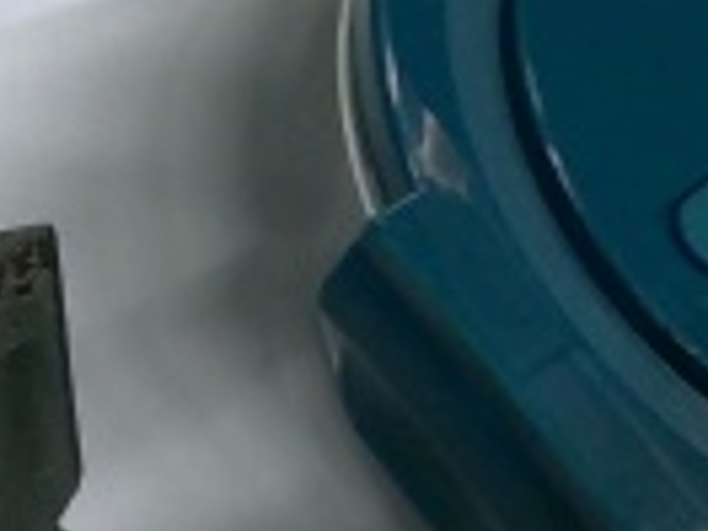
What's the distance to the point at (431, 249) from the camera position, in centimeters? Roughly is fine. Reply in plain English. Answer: The point at (431, 249) sits 12 centimetres from the camera.
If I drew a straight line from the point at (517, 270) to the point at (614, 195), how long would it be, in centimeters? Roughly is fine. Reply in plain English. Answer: Taking depth into account, the point at (517, 270) and the point at (614, 195) are 2 centimetres apart.
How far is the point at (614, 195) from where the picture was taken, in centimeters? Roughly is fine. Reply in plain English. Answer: The range from the camera to the point at (614, 195) is 14 centimetres.
